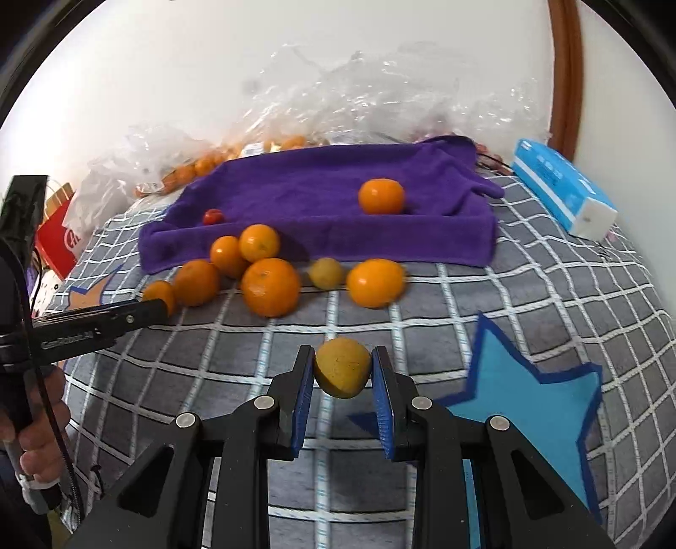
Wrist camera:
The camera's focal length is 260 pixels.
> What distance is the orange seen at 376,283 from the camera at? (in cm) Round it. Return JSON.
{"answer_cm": 16}
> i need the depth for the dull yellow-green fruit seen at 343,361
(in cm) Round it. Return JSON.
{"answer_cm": 10}
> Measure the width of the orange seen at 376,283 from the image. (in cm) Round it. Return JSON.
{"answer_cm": 4}
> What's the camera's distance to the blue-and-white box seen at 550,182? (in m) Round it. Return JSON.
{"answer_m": 0.22}
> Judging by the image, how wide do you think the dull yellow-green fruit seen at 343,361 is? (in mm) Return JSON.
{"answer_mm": 22}
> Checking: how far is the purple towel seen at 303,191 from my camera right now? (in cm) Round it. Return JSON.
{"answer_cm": 30}
